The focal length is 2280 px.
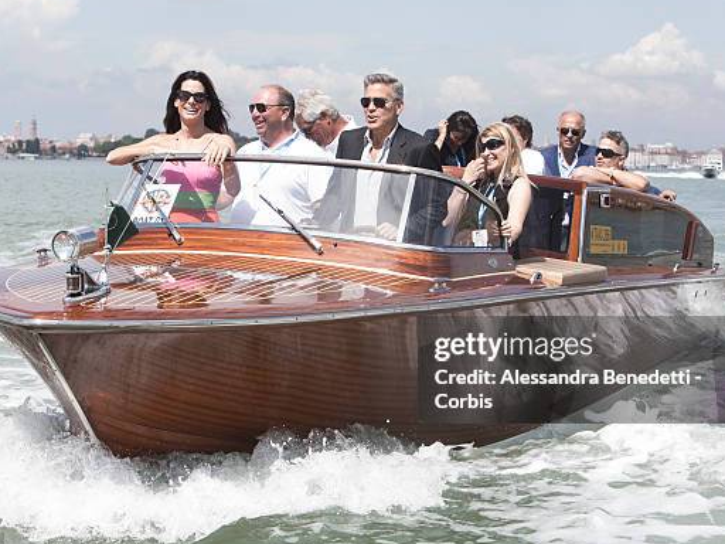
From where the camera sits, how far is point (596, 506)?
10878 mm

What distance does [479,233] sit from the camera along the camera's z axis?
11.6m

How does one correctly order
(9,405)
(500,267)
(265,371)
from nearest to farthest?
1. (265,371)
2. (500,267)
3. (9,405)

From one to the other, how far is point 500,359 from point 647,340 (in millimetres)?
2951

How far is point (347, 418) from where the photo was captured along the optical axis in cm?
1048

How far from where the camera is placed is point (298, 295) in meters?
9.88

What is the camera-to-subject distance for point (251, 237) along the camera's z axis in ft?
36.5

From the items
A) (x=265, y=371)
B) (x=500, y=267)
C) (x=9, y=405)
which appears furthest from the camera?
(x=9, y=405)

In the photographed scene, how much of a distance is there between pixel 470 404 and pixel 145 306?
2.76m

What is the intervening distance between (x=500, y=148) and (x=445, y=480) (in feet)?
6.61

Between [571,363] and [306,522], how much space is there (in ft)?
10.2

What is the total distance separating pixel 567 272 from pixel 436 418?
1283mm

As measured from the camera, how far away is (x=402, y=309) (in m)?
9.88

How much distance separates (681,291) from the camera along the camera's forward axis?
47.5ft

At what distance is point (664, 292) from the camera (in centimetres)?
1402

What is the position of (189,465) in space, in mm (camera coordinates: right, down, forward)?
(-783, 873, 10273)

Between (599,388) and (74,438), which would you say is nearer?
(74,438)

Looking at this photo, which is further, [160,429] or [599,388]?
[599,388]

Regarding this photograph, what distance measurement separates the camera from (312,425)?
10.4 m

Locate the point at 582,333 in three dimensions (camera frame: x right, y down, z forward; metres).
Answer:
(1.20, 0.34, 12.46)

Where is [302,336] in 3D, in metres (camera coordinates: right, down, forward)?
(-0.25, 0.27, 9.51)

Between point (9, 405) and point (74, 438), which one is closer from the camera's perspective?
point (74, 438)

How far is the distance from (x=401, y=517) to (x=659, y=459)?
2.68 meters
